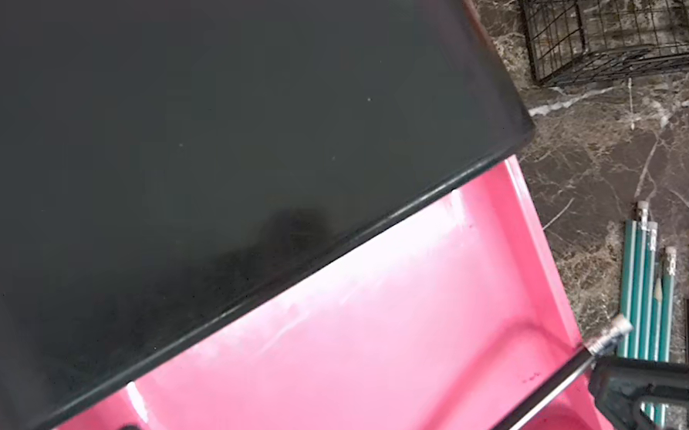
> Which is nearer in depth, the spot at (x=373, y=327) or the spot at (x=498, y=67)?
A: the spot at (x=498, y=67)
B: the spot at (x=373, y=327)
A
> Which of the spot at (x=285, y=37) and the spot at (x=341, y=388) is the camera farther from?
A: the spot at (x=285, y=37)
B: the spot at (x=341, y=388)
B
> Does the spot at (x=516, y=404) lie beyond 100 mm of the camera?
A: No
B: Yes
B
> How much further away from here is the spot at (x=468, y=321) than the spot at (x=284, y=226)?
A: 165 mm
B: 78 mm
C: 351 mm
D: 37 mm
B
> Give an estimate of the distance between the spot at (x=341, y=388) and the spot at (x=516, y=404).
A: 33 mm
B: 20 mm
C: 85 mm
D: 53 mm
C
